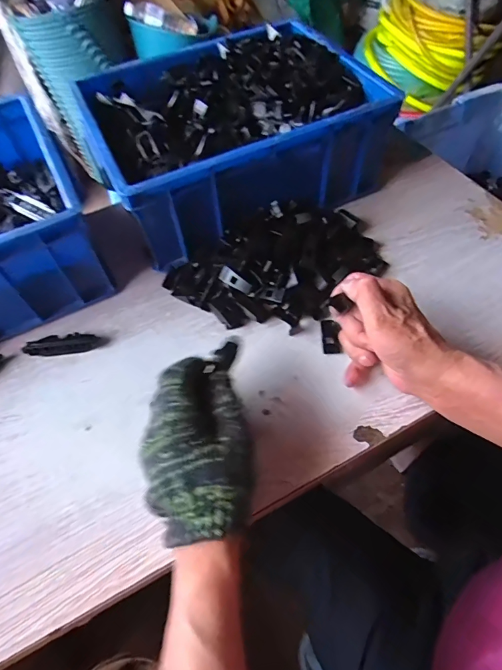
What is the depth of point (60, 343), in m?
0.433
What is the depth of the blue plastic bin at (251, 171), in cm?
52.4
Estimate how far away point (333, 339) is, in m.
0.423
